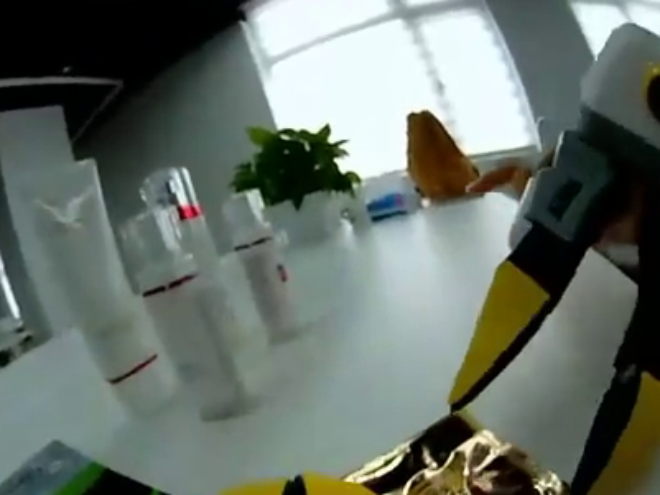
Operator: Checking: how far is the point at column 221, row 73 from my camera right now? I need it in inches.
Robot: 99.1
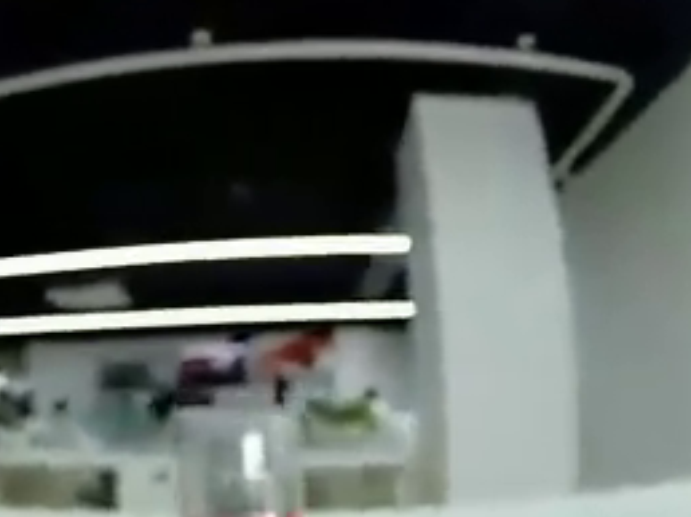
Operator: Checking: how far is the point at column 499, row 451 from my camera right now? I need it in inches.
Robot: 100.2
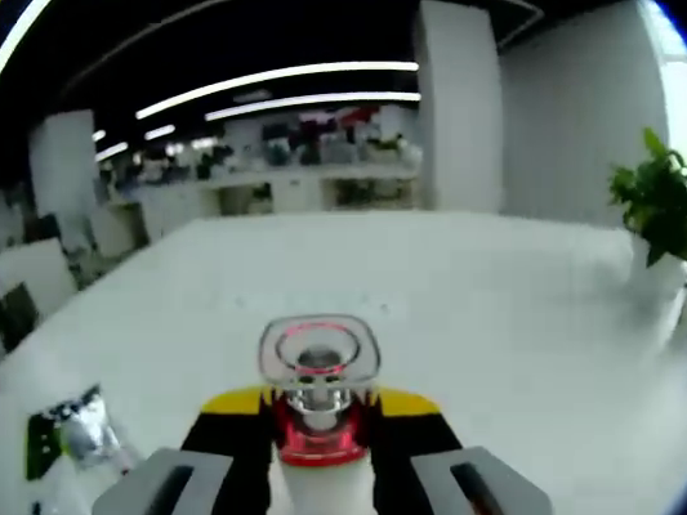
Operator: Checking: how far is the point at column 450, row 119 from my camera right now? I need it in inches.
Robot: 85.5
